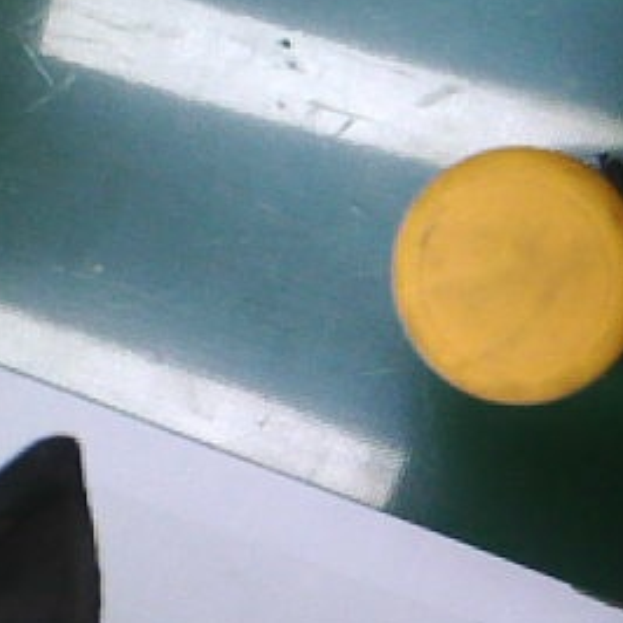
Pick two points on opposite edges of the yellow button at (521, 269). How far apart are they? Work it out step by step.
True size ≈ 3.9 cm
Opposite edges: (521, 148), (521, 404)
Size in the image = 404 - 148 = 256 px
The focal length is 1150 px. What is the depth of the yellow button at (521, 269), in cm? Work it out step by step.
Distance = focal length · true size / size in the image = 1150 · 3.9 / 256 = 17.5 cm
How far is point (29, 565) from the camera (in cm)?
9.6
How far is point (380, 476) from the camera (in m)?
0.247
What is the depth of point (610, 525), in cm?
23.9
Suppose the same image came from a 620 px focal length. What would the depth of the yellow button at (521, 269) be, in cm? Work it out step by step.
Distance = focal length · true size / size in the image = 620 · 3.9 / 256 = 9.4 cm
